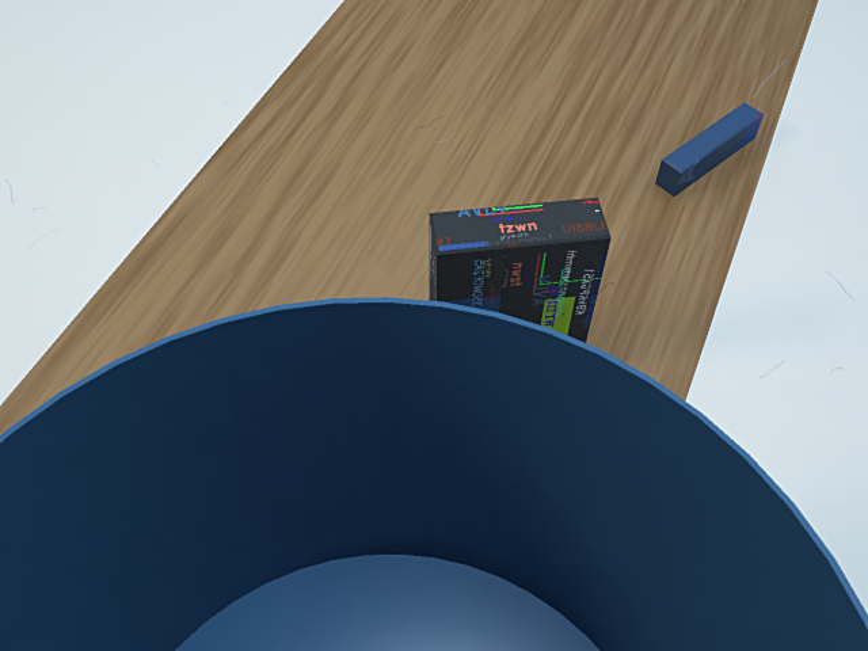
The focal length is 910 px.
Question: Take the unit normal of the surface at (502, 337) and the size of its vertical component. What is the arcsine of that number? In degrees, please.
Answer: 2°

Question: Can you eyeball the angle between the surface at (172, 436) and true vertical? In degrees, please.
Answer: 2°

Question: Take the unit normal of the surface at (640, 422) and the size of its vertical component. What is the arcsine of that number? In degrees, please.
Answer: 2°

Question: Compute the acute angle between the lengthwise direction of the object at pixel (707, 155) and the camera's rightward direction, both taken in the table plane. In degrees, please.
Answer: 41°

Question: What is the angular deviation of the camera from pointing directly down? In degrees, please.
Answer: 36°

